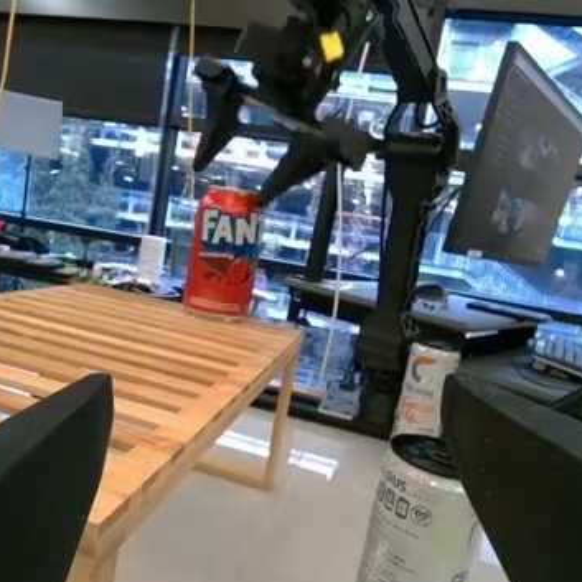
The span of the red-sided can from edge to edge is 6.2 cm.
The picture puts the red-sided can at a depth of 49.1 cm.
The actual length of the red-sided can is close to 11.6 cm.
